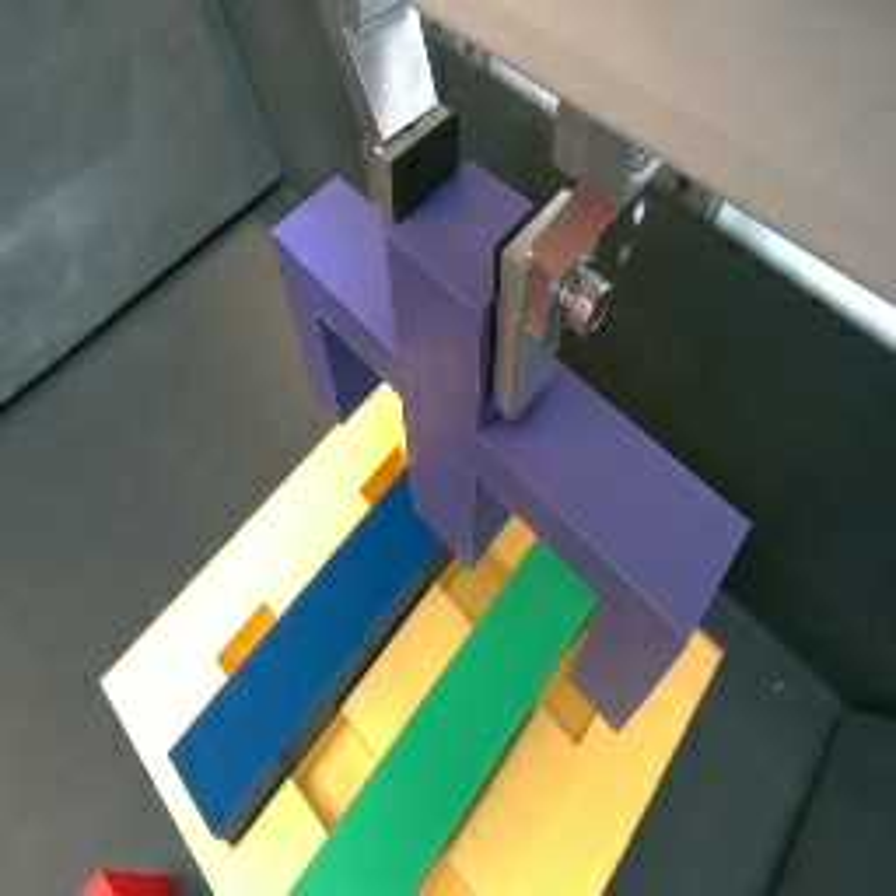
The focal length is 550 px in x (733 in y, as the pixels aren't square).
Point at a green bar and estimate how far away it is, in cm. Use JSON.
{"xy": [393, 831], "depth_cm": 22.9}
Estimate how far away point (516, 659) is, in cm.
25.8
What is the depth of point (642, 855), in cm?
29.5
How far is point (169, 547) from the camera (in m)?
0.37
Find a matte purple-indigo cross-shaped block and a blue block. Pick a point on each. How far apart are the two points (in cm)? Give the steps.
Matte purple-indigo cross-shaped block: pixel (407, 306), depth ≈ 14.6 cm
Blue block: pixel (274, 708), depth ≈ 25.0 cm
Offset in the image plane ≈ 13.6 cm
Depth offset = 25.0 - 14.6 = 10.4 cm
Straight-line distance = sqrt(offset in the image plane^2 + depth offset^2) = sqrt(13.6^2 + 10.4^2) = 17.1 cm
